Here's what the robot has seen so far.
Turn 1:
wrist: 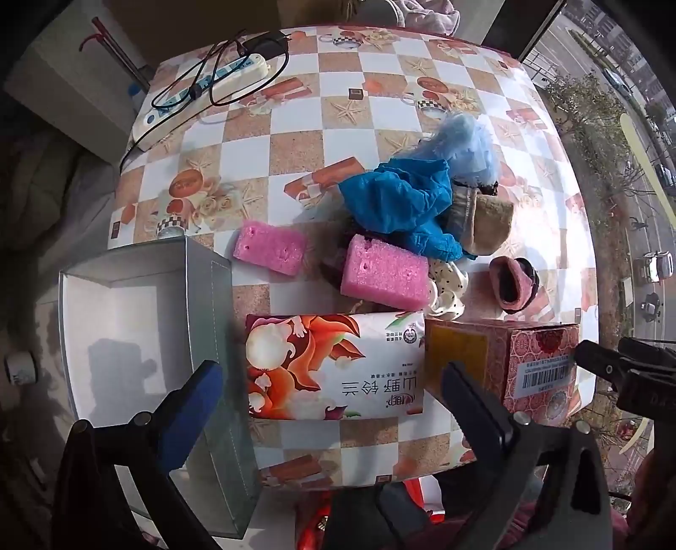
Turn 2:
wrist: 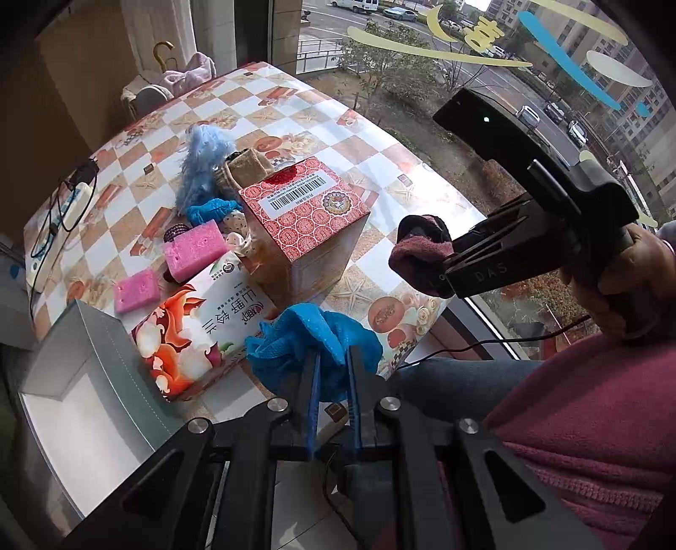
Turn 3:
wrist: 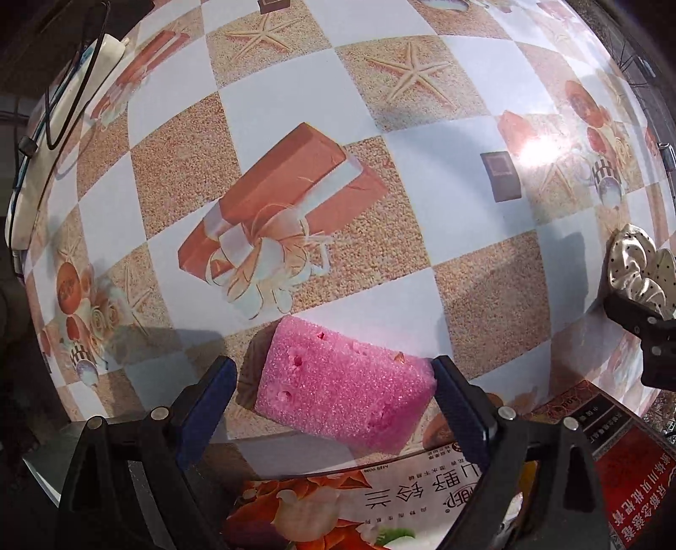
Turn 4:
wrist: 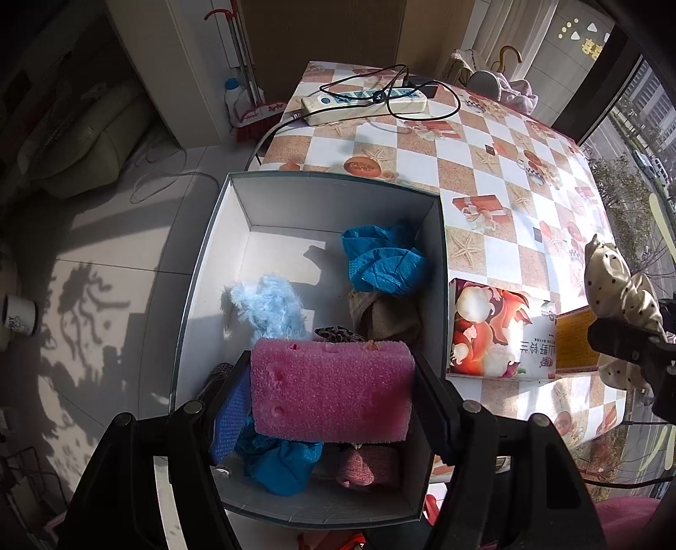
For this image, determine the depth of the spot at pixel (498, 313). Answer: 21.8 centimetres
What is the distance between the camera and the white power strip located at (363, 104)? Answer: 34.3 centimetres
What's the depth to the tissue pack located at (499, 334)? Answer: 21.1 centimetres
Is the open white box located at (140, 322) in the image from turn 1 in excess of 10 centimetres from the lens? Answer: yes
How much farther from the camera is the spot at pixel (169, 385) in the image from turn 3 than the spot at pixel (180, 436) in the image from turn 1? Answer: 6.1 centimetres
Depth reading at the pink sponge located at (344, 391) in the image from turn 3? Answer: 9.9 centimetres
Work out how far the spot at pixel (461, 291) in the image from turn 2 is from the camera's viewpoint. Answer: 14.2 centimetres
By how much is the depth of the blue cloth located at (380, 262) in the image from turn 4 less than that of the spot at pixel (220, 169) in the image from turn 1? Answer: 6.6 centimetres
